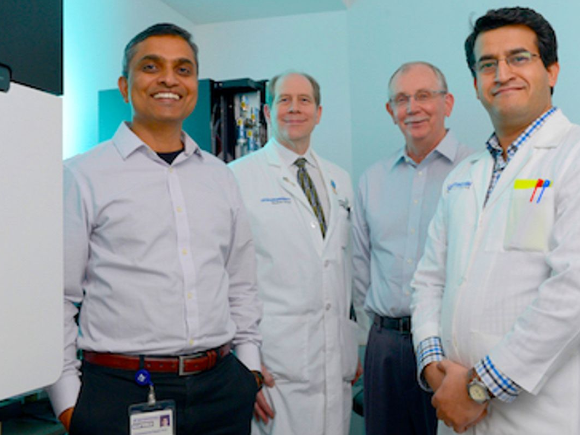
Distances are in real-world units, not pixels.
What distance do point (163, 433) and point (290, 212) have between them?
1.10 metres

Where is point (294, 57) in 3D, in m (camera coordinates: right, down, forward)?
(0.03, -1.09, 4.04)

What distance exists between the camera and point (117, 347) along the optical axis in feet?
4.94

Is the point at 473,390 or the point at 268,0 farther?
the point at 268,0

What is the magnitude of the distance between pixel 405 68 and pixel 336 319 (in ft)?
3.62

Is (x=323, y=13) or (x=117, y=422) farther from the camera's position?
(x=323, y=13)

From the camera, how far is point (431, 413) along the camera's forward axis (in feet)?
7.18

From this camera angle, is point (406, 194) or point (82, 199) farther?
point (406, 194)

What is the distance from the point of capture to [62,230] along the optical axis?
75 cm

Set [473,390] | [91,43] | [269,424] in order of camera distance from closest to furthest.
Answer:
1. [473,390]
2. [269,424]
3. [91,43]

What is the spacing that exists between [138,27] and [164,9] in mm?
377

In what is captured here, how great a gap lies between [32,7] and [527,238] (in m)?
1.21

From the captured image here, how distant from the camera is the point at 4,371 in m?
0.67

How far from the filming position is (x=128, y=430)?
146 centimetres

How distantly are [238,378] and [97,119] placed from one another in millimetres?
1990

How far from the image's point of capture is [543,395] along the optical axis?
1.41 metres

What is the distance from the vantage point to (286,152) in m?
2.53

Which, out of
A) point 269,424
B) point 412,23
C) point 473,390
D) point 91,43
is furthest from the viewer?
point 412,23

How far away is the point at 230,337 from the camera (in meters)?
1.69

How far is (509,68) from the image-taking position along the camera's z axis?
64.0 inches

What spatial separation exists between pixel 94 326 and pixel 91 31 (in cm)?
207

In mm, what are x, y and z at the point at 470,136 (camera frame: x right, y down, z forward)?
(1032, -464, 3412)

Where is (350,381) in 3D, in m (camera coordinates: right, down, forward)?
(0.25, 0.67, 2.43)
